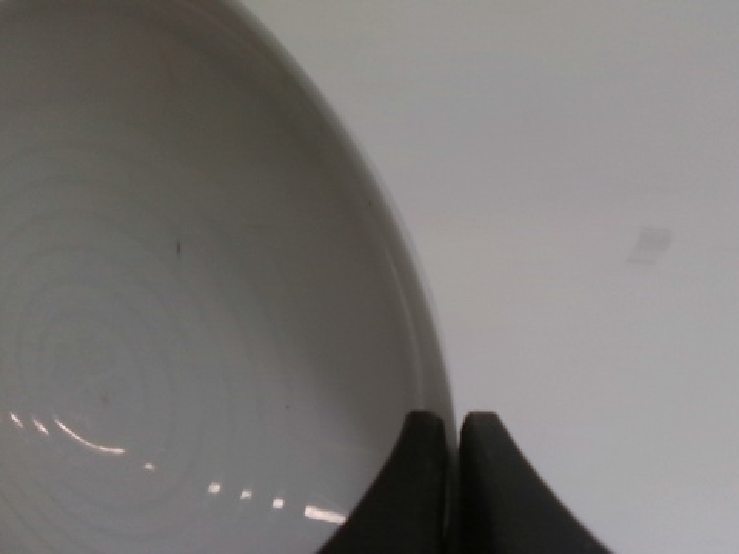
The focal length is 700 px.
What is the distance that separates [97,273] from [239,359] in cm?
3.8

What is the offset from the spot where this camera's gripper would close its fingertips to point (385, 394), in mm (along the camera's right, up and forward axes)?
(-11, 4, 41)

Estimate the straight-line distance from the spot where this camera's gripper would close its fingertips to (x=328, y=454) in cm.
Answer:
5.1

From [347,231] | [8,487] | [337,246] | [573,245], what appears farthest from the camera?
[347,231]

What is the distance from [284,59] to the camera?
29.3 cm

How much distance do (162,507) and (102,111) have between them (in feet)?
0.304

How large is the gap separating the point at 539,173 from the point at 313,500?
0.157 m

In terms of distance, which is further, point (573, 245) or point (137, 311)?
point (573, 245)

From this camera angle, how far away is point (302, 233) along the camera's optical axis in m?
0.156

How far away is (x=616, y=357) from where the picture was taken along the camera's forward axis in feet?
0.857

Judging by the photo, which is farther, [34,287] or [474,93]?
[474,93]

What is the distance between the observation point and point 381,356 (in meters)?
0.158

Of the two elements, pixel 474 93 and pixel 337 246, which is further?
pixel 474 93

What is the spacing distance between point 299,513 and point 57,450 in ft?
0.198

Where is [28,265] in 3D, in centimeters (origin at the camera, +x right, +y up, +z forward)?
(-7.8, 0.3, 16.7)

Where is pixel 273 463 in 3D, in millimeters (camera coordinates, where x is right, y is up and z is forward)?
(-22, -44, 164)

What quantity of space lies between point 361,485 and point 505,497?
0.267 feet

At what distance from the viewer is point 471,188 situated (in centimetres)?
27.4

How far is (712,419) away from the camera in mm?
252

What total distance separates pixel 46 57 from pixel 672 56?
8.12 inches

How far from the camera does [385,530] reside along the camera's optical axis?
0.259 ft

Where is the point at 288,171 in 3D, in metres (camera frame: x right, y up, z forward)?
(-0.018, 0.023, 0.155)

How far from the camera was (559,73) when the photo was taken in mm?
263

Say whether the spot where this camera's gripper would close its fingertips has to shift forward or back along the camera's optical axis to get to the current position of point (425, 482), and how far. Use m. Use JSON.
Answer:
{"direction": "back", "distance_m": 0.028}

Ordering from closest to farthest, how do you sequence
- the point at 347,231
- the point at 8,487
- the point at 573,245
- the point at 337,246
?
the point at 337,246, the point at 8,487, the point at 573,245, the point at 347,231

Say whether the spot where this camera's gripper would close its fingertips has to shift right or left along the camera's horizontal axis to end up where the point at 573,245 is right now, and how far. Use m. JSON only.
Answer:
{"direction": "right", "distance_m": 0.064}

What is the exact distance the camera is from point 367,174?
0.284 m
